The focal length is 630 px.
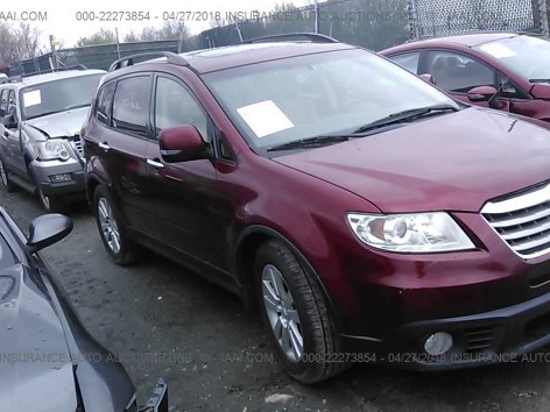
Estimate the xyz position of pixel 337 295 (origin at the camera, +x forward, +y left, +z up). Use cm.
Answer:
(287, -29, -41)

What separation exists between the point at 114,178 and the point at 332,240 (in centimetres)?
280

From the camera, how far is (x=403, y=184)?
2.86 metres

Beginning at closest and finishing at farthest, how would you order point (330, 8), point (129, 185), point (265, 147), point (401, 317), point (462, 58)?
point (401, 317) → point (265, 147) → point (129, 185) → point (462, 58) → point (330, 8)

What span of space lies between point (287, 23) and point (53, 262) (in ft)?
33.3

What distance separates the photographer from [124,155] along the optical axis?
16.0 feet

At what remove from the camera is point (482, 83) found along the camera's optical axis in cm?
595

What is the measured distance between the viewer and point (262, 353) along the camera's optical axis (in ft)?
12.5

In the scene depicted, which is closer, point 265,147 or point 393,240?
point 393,240

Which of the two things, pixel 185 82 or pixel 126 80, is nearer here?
pixel 185 82

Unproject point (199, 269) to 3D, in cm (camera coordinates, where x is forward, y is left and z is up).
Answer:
(415, 49, -42)

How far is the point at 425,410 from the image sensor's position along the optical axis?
9.80ft

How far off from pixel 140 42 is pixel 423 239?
17746 millimetres

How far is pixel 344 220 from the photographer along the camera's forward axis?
9.21 ft

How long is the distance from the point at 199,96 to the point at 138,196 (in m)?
1.21

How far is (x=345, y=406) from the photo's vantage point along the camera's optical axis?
123 inches

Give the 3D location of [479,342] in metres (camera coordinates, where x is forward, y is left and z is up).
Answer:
(2.73, -0.90, -0.60)

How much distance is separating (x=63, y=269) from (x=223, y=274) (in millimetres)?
2784

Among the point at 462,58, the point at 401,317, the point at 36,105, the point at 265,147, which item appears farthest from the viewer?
the point at 36,105

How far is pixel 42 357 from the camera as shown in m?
2.14

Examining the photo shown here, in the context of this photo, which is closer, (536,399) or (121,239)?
(536,399)

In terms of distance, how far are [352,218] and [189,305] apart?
7.26 feet

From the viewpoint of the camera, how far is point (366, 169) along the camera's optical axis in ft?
9.98
